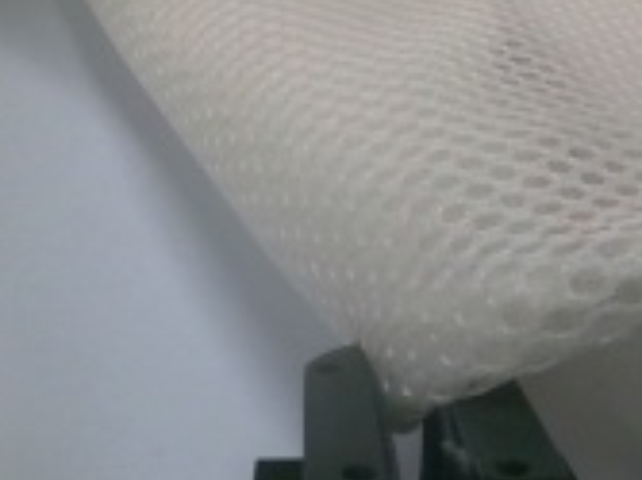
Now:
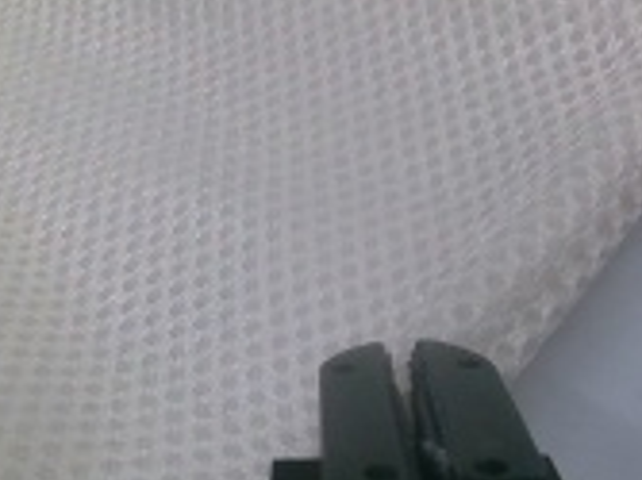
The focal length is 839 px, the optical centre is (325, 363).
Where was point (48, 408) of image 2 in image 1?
hidden
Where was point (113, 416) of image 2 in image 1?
out of view
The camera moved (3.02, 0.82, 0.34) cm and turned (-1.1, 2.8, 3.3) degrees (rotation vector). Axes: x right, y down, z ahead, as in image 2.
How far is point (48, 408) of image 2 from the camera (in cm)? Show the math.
Match in image 1: hidden, so can't triangulate
Depth by eye: about 12.2 cm
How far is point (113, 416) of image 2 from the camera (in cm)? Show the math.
Match in image 1: out of view, so can't triangulate
Depth by eye: about 12.2 cm
